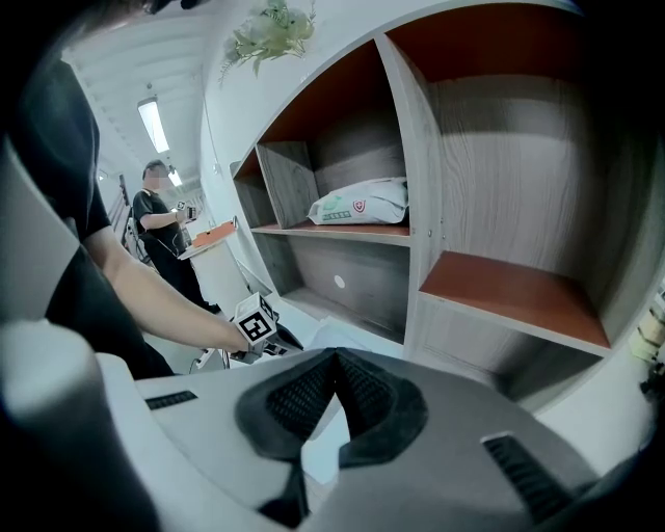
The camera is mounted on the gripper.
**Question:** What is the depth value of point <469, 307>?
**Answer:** about 5.1 inches

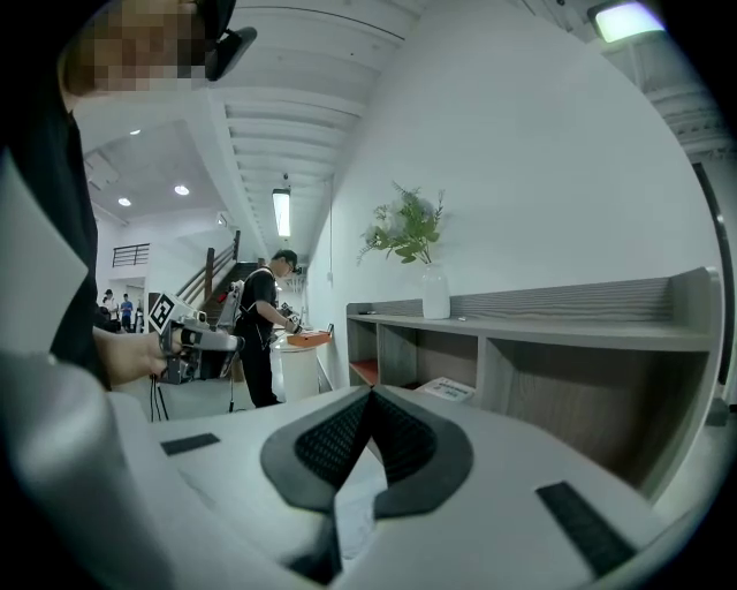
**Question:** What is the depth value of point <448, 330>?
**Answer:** about 10.1 inches

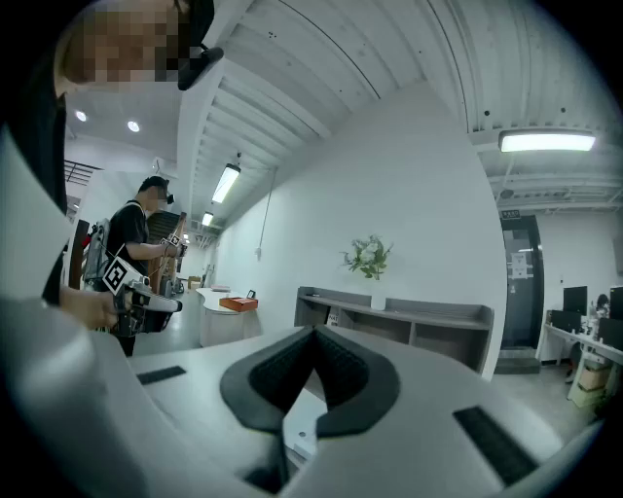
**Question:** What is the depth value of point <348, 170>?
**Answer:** about 38.0 inches

